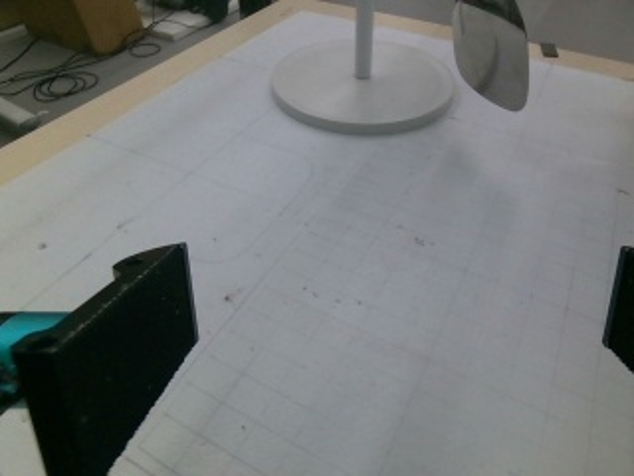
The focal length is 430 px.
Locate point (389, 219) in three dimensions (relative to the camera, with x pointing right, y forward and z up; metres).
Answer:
(0.059, 0.346, 0.015)

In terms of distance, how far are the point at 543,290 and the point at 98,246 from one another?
32.9cm

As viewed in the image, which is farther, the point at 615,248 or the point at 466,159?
the point at 466,159

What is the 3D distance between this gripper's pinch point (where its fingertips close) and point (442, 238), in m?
0.230

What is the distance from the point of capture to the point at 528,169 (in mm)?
384

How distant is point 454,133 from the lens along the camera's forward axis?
42.8 centimetres

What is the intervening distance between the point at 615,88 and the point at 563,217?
0.901ft

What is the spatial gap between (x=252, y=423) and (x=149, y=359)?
0.593 feet

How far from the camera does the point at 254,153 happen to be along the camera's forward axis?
1.357ft

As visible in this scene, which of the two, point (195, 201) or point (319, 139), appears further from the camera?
point (319, 139)

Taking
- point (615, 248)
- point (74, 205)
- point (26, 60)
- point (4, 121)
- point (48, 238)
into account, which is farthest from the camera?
point (26, 60)

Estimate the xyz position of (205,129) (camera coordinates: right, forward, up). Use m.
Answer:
(-0.111, 0.445, 0.109)

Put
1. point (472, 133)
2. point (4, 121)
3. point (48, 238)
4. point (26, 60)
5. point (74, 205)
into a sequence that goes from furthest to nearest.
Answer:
point (26, 60) → point (4, 121) → point (472, 133) → point (74, 205) → point (48, 238)

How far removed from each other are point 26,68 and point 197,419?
2290 millimetres

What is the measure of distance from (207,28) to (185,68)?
192.5 centimetres

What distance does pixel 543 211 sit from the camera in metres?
0.344

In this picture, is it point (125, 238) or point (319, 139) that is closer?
point (125, 238)

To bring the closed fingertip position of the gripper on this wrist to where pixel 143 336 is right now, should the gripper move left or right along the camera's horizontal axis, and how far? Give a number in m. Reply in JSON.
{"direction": "left", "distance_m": 0.050}

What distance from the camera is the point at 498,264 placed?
30.8cm

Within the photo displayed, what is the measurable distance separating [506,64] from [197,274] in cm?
27.4

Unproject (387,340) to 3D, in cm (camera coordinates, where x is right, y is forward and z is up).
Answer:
(4.5, 27.0, -6.5)

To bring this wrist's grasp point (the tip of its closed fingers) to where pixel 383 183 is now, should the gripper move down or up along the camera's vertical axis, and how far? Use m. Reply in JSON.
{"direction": "up", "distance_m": 0.056}

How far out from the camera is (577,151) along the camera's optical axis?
40.1cm

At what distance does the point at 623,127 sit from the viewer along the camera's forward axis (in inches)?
16.84

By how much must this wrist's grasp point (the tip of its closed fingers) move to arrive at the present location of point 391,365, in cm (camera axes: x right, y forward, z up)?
(2.5, 14.6, -7.0)

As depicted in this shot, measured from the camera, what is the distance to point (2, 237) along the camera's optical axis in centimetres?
35.1

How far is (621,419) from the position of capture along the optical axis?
0.742 feet
